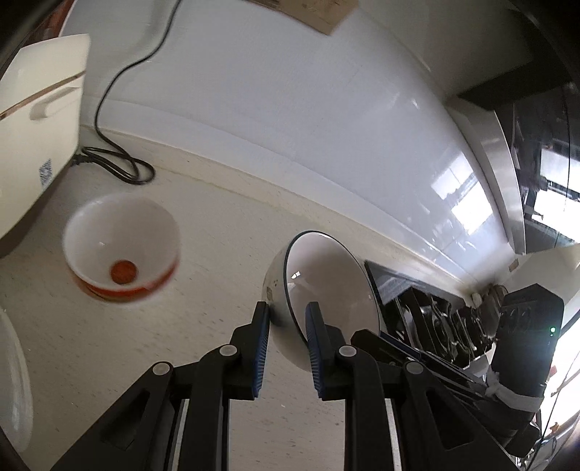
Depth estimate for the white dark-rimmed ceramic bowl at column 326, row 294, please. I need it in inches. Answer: 6.8 inches
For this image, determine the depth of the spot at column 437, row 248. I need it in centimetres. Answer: 61.9 centimetres
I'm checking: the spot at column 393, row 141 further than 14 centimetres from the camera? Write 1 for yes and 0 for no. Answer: 1
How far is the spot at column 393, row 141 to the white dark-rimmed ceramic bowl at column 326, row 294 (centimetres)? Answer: 34.6 centimetres
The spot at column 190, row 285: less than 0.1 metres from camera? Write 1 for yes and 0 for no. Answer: 0
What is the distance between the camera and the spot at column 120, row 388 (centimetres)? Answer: 12.8 centimetres
